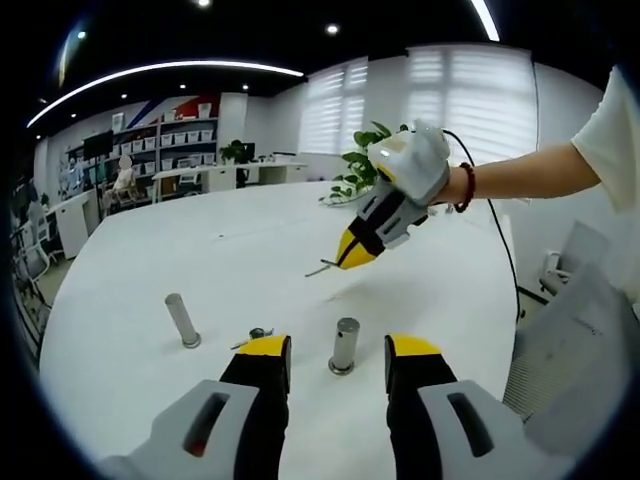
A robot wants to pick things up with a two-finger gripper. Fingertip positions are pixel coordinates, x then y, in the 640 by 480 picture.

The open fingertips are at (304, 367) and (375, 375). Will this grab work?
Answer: No

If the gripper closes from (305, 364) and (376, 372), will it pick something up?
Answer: No

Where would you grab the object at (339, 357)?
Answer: [[317, 343], [371, 347]]

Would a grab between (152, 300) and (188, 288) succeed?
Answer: No

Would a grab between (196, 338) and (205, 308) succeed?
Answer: No

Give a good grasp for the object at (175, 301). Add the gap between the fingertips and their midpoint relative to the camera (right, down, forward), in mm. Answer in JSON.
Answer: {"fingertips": [[166, 327], [197, 313]], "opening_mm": 43, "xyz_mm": [-163, 82, 172]}

